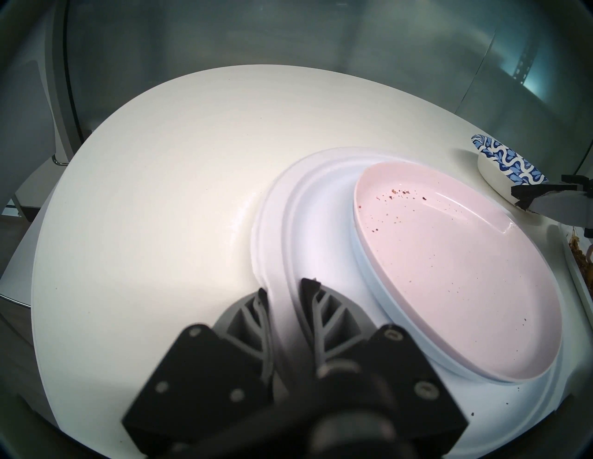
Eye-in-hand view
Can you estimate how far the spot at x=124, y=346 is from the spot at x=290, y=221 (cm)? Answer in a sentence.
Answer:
The actual distance between the spot at x=290, y=221 and the spot at x=124, y=346 is close to 10.7 centimetres.
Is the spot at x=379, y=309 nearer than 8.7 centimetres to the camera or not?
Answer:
No
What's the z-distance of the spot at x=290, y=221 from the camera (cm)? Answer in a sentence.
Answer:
Relative to the camera, the spot at x=290, y=221 sits at a depth of 14.2 centimetres.
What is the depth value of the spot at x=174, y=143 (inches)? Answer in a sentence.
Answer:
The estimated depth of the spot at x=174, y=143 from the camera is 7.5 inches.
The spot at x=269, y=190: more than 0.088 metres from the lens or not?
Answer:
Yes
